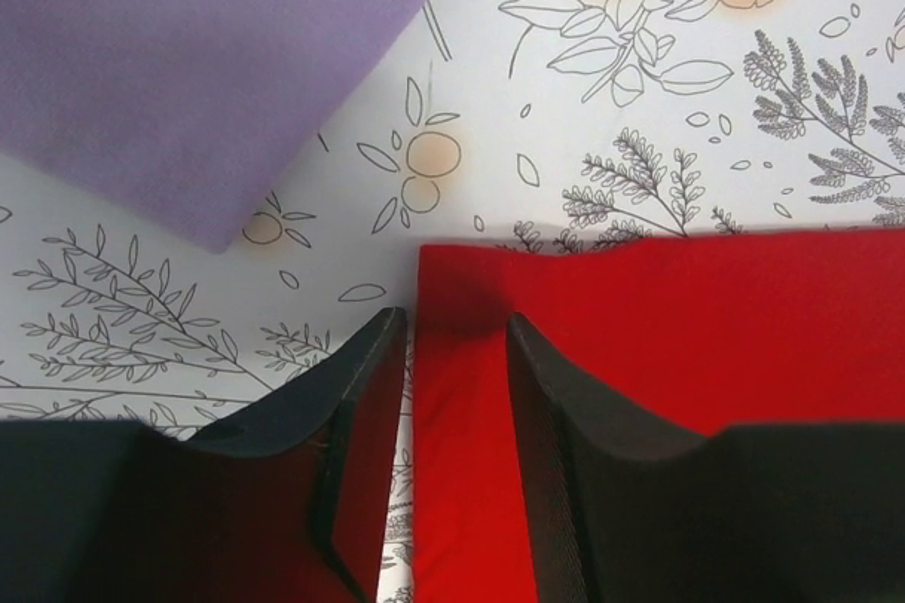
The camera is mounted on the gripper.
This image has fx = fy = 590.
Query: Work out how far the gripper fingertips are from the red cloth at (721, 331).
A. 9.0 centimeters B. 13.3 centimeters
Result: A.
